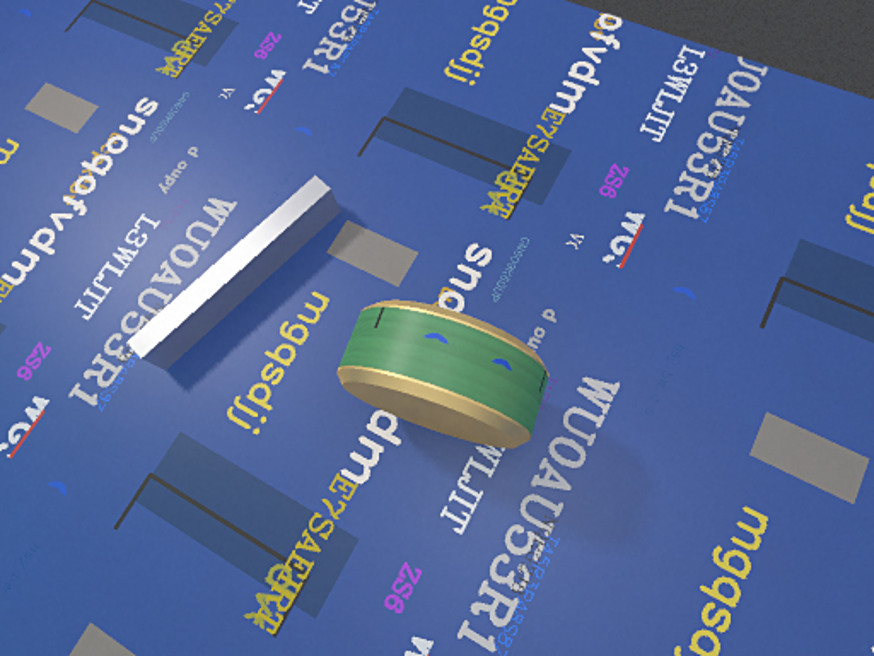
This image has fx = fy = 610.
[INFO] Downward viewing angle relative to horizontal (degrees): 70
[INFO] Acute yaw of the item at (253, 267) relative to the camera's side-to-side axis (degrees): 45
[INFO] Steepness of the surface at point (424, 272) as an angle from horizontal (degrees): 0
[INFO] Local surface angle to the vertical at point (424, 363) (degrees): 89
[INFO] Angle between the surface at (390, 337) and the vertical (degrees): 66
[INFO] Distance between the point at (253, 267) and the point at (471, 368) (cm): 15.2
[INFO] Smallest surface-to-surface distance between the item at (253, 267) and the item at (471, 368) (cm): 7.7
